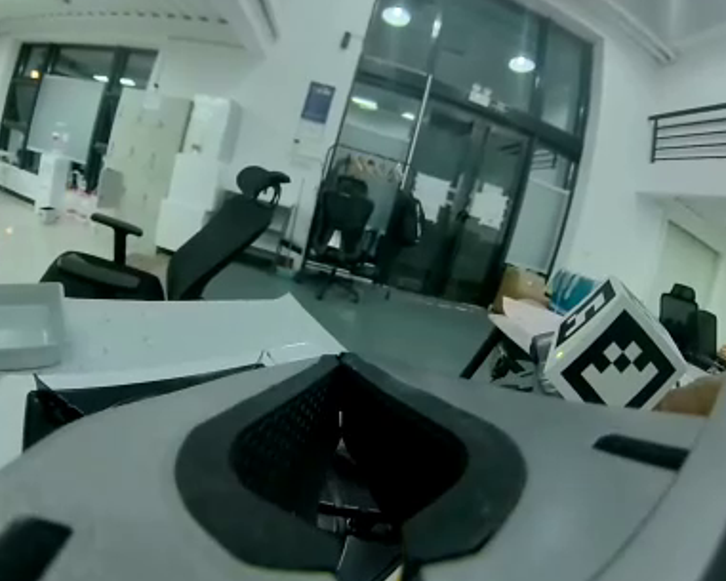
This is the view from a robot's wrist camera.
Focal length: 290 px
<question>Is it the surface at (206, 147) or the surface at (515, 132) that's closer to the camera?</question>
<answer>the surface at (206, 147)</answer>
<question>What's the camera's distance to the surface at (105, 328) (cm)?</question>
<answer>approximately 34 cm</answer>
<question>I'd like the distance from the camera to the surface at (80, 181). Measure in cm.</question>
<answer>approximately 271 cm</answer>
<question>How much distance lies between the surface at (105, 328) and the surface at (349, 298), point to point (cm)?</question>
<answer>approximately 264 cm</answer>
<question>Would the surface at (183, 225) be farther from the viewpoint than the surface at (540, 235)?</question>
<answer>no</answer>
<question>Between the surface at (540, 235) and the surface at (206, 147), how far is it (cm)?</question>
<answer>approximately 449 cm</answer>
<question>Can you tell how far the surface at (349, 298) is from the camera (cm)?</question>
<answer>approximately 296 cm</answer>
